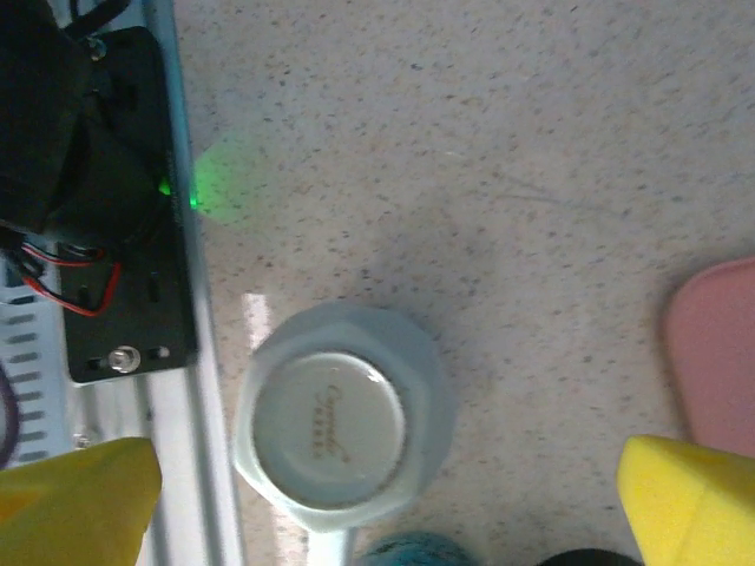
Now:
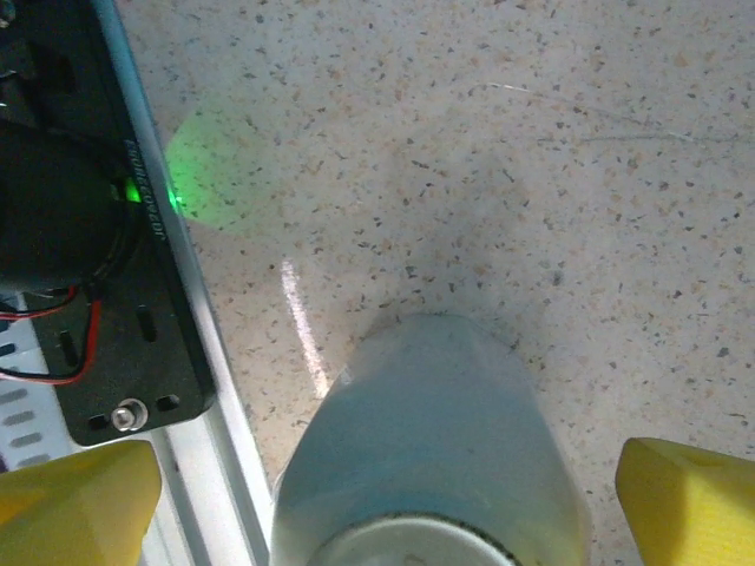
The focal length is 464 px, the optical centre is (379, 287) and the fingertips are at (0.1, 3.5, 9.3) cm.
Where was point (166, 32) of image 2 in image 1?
[212, 82]
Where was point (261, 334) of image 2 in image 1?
[242, 309]
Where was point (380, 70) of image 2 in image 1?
[362, 129]
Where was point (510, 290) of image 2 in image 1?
[436, 296]
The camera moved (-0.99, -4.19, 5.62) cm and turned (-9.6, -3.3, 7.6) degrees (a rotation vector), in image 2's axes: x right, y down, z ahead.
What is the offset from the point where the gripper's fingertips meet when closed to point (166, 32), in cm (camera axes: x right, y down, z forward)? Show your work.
In image 1: (212, 82)
Lens distortion: small
With the camera's turn undone = (212, 82) rotated by (9.6, 3.3, -7.6) degrees = (196, 12)
Disparity in x = 196 - 166 = 30 px
Pixels from centre = 196 - 379 = -183 px
Depth = (focal length * move right - pixels from centre * move ahead) / disparity = (464 * (-0.99) - (-183) * 5.62) / 30 = (-459.36 - (-1028.46)) / 30 = 569.1 / 30 = 19.0 cm
Right of the camera ≈ -8.8 cm
Down from the camera ≈ -10.6 cm
Offset = (right, down, depth) - fingertips = (-8.8, -10.6, 19.0) - (0.1, 3.5, 9.3) = (-8.9, -14.1, 9.7) cm
Between the fingers? no
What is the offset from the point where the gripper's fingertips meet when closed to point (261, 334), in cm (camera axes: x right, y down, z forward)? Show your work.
In image 1: (242, 309)
Lens distortion: small
With the camera's turn undone = (242, 309) rotated by (9.6, 3.3, -7.6) degrees = (269, 247)
Disparity in y = 247 - 334 = -87 px
Pixels from centre = 247 - 287 = -40 px
Depth = (focal length * move down - pixels from centre * move ahead) / disparity = (464 * (-4.19) - (-40) * 5.62) / (-87) = (-1944.16 - (-224.8)) / (-87) = -1719.36 / (-87) = 19.8 cm
Right of the camera = (x - centre x) * depth / focal length = (261 - 379) * 19.8 / 464 = -5.0 cm
Down from the camera = (y - centre y) * depth / focal length = (334 - 287) * 19.8 / 464 = 2.0 cm
Offset = (right, down, depth) - fingertips = (-5.0, 2.0, 19.8) - (0.1, 3.5, 9.3) = (-5.1, -1.5, 10.5) cm
Between the fingers? no
